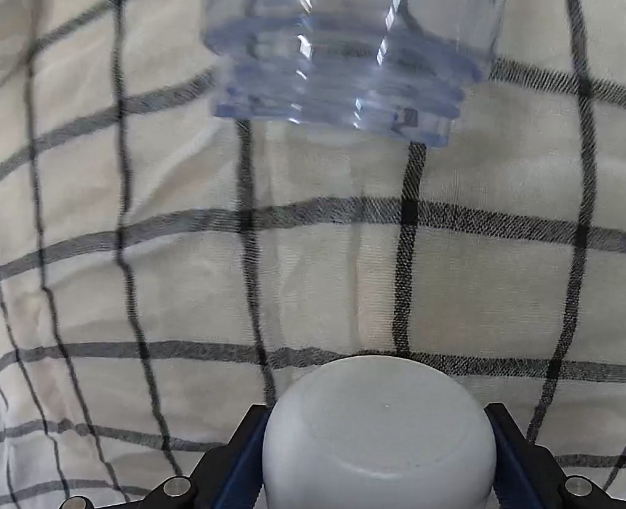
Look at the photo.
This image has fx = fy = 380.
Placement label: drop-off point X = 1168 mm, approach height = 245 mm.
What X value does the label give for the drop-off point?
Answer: The drop-off point's X value is 1168 mm.
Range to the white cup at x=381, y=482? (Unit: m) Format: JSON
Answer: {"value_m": 0.067}
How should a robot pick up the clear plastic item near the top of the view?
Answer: Grip it gently by its sides with light, even pressure so the thin-looking plastic isn't squashed.
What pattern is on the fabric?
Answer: It has a grid of dark grey and black lines crossing on a cream background.
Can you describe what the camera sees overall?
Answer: A gripper at the bottom edge holds a smooth, rounded white object over a wrinkled cream cloth with dark grid lines. Near the top edge, part of a clear, bluish plastic item with a ridged rim is visible.
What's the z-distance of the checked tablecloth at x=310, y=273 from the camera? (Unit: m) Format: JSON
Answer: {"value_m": 0.120}
